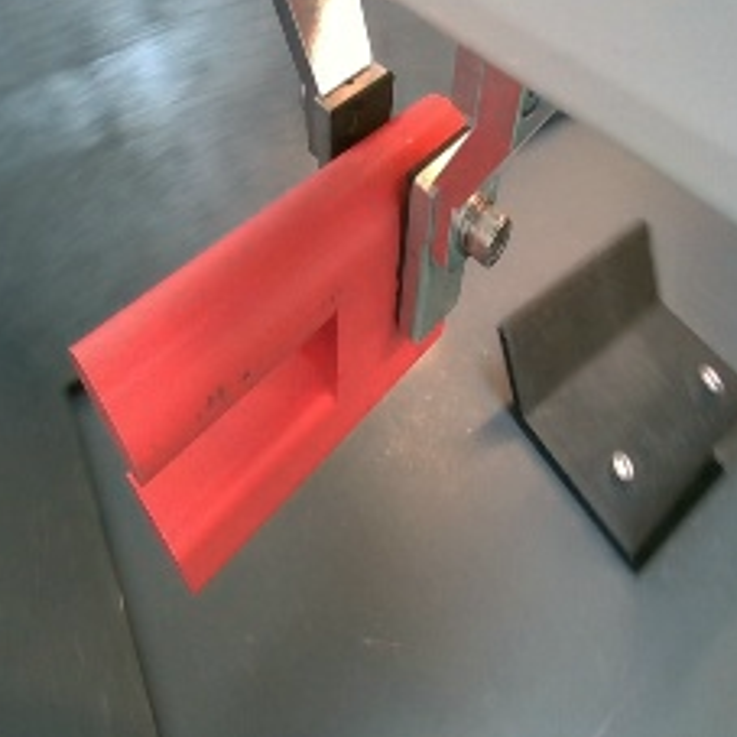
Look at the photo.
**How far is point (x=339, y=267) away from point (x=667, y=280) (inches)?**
Approx. 11.6 inches.

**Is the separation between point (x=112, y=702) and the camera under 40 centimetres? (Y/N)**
Y.

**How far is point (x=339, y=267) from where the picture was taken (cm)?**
Approx. 12.6 centimetres.

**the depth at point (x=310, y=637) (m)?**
Approx. 0.224 metres.

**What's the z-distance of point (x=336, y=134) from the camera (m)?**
Approx. 0.137 metres.

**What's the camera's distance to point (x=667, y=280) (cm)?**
Approx. 33.7 centimetres.

